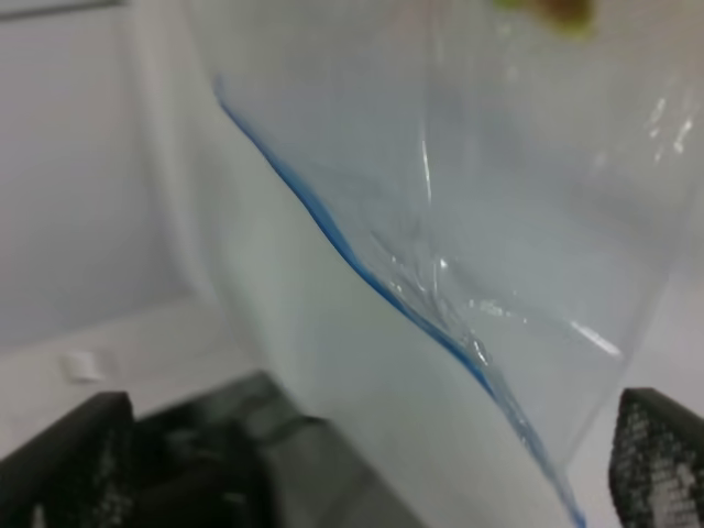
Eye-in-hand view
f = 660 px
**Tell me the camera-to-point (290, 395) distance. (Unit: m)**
approx. 0.60 metres

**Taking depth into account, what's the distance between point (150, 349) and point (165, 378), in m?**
approx. 0.10 metres

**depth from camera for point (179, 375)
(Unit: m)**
approx. 1.57 metres

